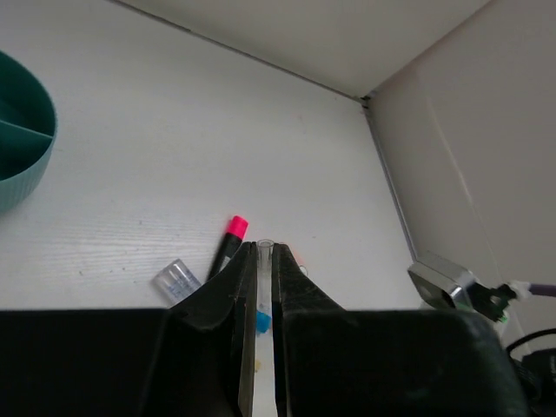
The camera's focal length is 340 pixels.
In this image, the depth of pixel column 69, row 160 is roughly 39.3 cm.
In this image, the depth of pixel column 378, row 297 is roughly 65.5 cm.
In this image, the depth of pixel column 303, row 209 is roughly 61.5 cm.
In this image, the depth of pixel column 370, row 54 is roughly 78.7 cm.
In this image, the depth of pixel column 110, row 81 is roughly 46.6 cm.
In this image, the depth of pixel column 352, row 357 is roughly 3.1 cm.
